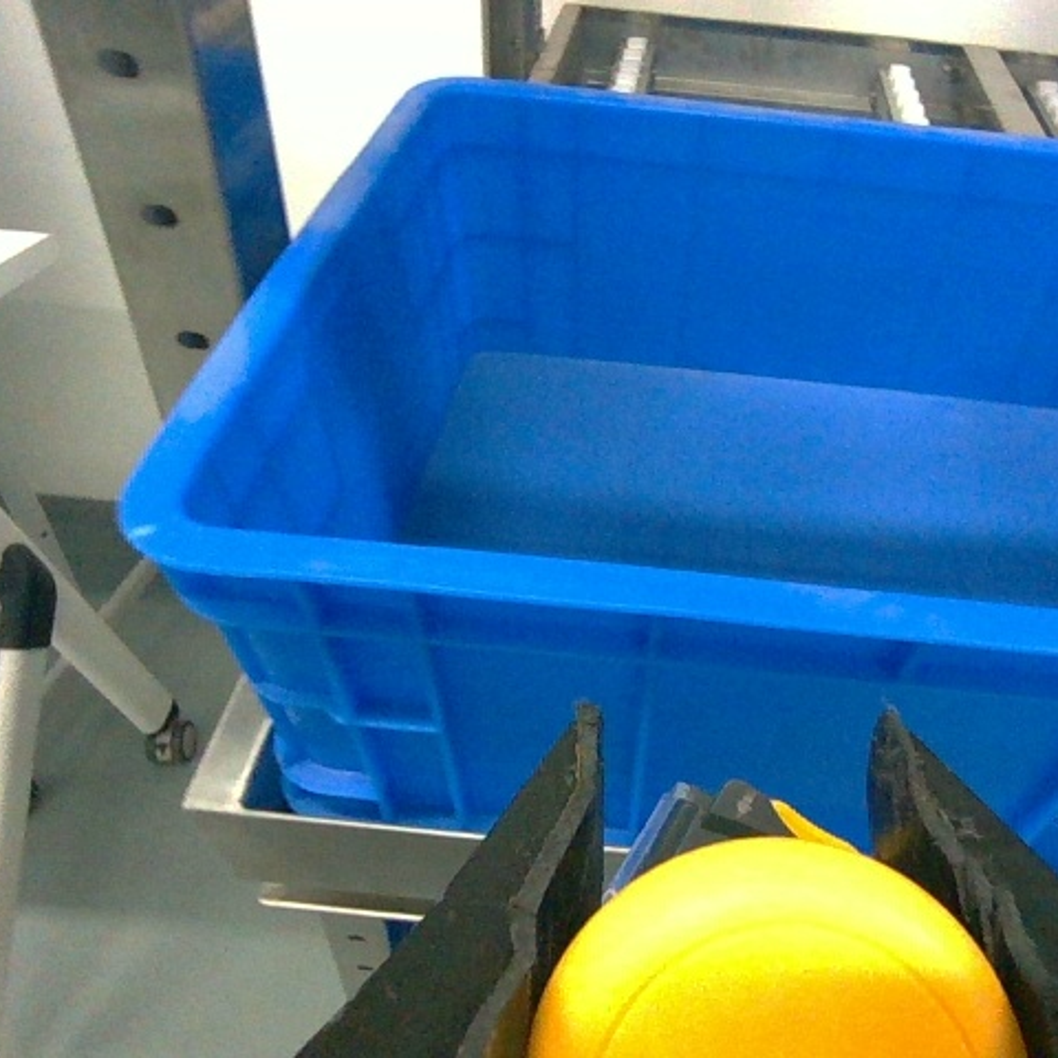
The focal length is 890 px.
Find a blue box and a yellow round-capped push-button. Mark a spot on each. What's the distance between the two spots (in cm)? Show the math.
Blue box: at (750, 430), depth ≈ 51.4 cm
Yellow round-capped push-button: at (754, 946), depth ≈ 6.8 cm
Difference in the image plane ≈ 11.2 cm
Depth difference = 51.4 - 6.8 = 44.6 cm
Total distance = sqrt(difference in the image plane^2 + depth difference^2) = sqrt(11.2^2 + 44.6^2) = 46.0 cm
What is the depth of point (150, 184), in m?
0.313
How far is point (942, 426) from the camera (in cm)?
52.9
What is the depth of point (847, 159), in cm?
44.2
